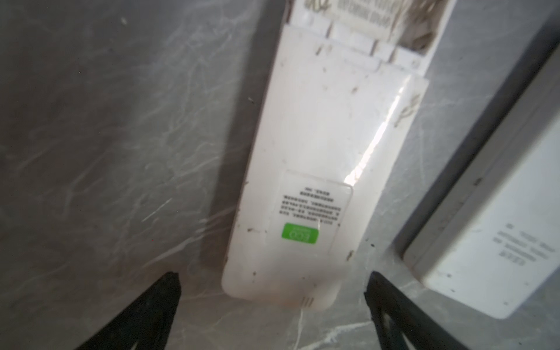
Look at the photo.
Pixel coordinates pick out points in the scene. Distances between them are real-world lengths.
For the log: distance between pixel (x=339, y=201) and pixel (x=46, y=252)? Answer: Approximately 143 millimetres.
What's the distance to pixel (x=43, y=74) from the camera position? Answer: Maybe 76 millimetres.
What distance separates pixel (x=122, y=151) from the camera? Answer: 85 millimetres, roughly.
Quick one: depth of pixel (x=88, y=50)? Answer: Close to 74 millimetres.
